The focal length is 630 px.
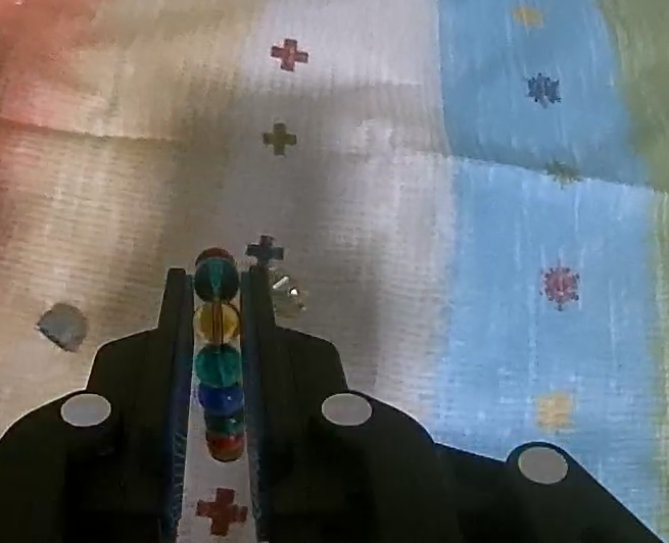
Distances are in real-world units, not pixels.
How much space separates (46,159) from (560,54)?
29.0 cm

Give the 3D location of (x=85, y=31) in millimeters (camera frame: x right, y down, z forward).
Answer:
(-136, -130, 307)

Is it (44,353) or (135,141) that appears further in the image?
(135,141)

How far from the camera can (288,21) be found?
1.063 ft

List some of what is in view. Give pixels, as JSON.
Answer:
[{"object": "multicoloured bead bracelet", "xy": [219, 352]}]

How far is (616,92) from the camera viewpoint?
334 millimetres

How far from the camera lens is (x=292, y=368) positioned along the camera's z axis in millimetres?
95

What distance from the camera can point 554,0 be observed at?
36.0cm

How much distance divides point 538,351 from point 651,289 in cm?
7.4

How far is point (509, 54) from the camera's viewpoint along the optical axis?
13.15 inches

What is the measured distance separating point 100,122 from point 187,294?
208mm

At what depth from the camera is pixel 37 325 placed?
246 mm

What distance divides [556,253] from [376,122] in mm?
108

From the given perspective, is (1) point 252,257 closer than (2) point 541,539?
No

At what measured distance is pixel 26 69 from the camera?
292mm

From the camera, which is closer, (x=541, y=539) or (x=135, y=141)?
(x=541, y=539)

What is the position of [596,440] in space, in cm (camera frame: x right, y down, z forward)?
(11.8, 7.9, 25.8)

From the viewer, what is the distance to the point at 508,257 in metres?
0.282
